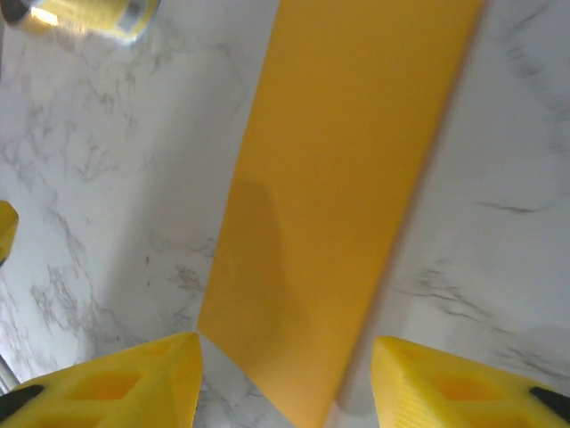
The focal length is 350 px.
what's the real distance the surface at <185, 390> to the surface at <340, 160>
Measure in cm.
about 11.2 cm
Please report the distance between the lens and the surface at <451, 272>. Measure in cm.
about 13.1 cm
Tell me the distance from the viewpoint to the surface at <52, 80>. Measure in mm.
about 346 mm
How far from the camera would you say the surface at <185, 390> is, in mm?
about 81 mm
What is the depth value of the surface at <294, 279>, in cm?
about 17.3 cm
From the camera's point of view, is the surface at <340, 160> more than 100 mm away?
yes
